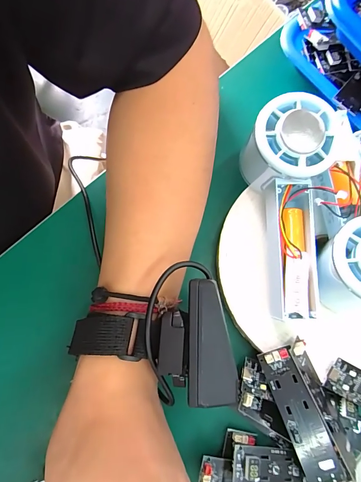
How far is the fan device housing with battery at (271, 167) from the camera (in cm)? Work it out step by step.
Edges: (313, 94), (271, 315)
Physical size: about 16.4 cm
Size in pixels = sqrt((313 - 271)^2 + (315 - 94)^2) = 225 px
Focal length: about 310 px
Distance = focal length * physical size / size in pixels = 310 * 16.4 / 225 = 22.6 cm
